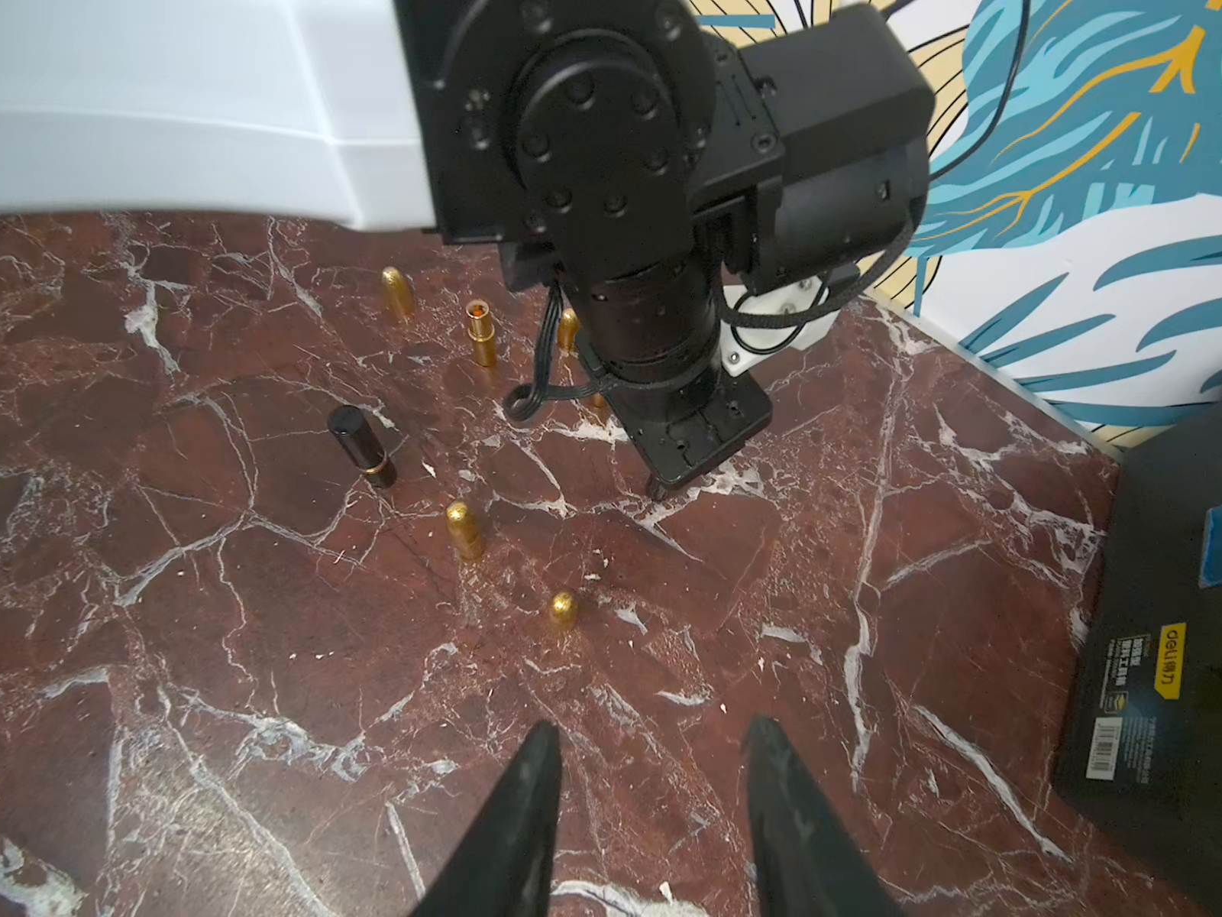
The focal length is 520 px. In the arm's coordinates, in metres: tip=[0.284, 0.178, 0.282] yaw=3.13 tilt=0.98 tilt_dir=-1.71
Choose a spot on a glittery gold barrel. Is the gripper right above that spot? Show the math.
Glittery gold barrel: pixel (478, 313)
Where the gripper would land: (569, 753)
Offset right in the image ≈ -0.096 m
Offset up in the image ≈ 0.271 m
Image right, in the arm's axes = (cos(yaw), sin(yaw)) = (cos(3.13), sin(3.13)) = (-1.000, 0.012)
Image up, in the arm's axes = (-sin(yaw), cos(yaw)) = (-0.012, -1.000)
Move = offset right · image right + offset up · image up = -0.096 · (-1.000, 0.012) + 0.271 · (-0.012, -1.000) = (0.093, -0.272) m
Goal = tip + move = (0.284, 0.178) + (0.093, -0.272) = (0.377, -0.094) m
Distance to move = √(0.093² + (-0.272)²) = 0.287 m
Lined up (within 0.02 m)? 0.287 ≥ 0.02, so no
